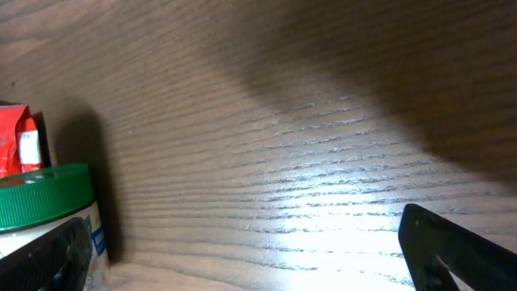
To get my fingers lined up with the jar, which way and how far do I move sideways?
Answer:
left 4.6 inches
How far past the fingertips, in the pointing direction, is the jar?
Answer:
2.4 inches
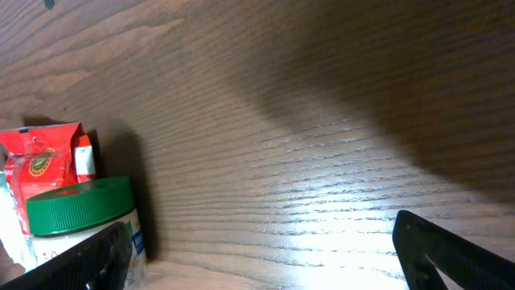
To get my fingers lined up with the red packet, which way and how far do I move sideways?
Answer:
left 7.2 inches
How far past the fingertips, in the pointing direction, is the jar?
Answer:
2.4 inches
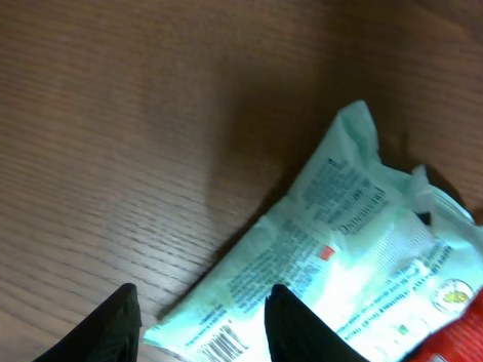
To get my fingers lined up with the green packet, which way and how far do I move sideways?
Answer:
right 2.6 inches
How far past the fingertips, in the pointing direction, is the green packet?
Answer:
0.7 inches
